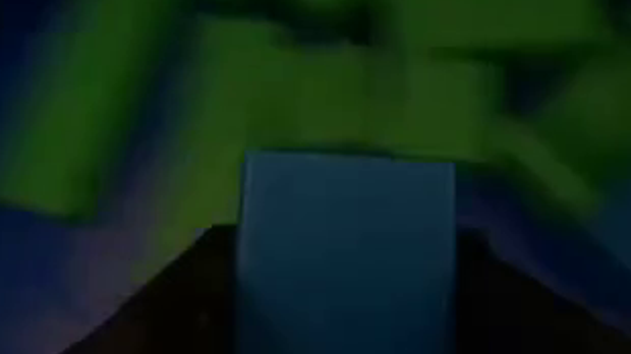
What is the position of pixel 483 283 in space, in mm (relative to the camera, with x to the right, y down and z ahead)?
(21, 13, 85)

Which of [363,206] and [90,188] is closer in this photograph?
[363,206]

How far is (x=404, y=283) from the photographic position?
0.294 feet

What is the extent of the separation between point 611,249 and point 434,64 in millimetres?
64

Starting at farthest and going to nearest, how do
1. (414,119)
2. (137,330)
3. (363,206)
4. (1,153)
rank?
(1,153) → (414,119) → (363,206) → (137,330)

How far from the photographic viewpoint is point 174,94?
0.220 metres

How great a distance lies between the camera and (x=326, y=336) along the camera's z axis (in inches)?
3.51

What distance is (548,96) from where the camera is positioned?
185mm

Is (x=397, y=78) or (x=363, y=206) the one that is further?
(x=397, y=78)

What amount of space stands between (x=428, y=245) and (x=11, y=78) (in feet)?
0.602

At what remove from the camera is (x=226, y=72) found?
19.9 cm

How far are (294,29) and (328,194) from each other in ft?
0.413

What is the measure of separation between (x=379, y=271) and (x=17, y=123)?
6.70 inches

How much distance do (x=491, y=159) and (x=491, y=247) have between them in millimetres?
28

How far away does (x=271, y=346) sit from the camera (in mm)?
89

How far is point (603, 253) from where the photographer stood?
6.72 inches

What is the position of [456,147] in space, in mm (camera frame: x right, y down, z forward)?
(36, -8, 176)

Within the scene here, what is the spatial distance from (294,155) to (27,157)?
5.43 inches

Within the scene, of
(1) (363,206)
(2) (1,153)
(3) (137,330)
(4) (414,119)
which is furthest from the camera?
(2) (1,153)

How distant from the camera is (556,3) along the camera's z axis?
18.0 cm

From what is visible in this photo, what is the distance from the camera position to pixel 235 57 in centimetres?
20.1

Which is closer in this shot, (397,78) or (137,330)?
(137,330)

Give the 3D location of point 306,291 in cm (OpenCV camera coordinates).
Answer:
(-0.1, 1.5, 9.0)
